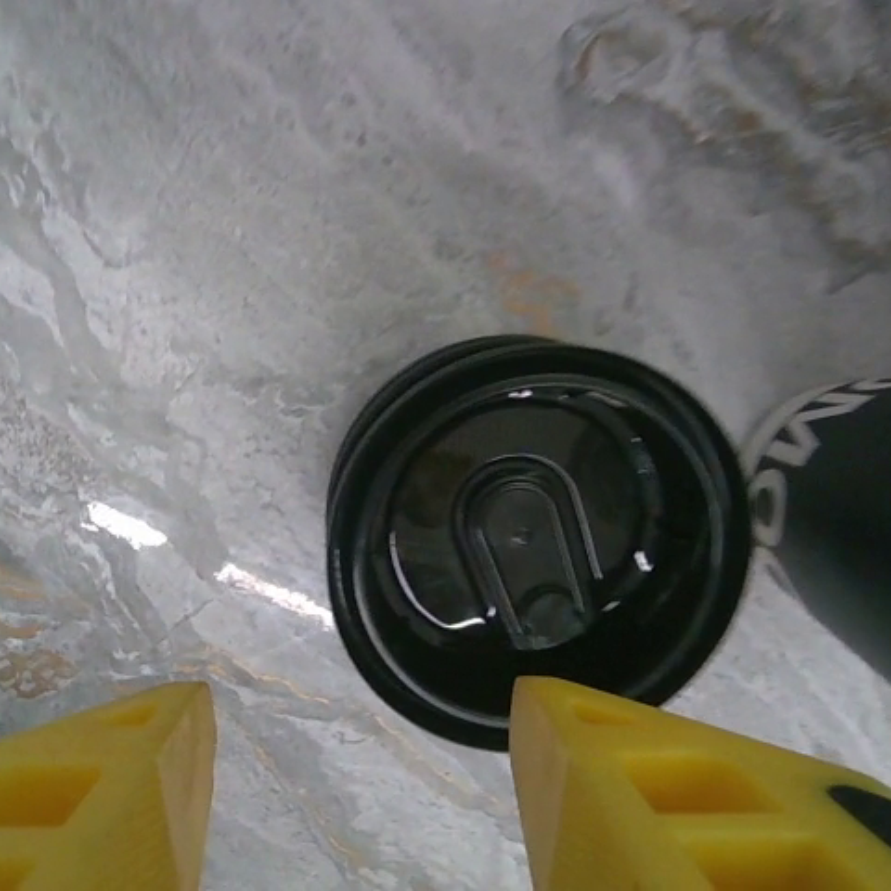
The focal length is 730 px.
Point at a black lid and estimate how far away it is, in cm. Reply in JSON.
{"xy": [539, 509], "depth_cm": 17.1}
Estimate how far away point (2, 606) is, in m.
0.212
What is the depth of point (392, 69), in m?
0.185
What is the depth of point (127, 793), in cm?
6.4
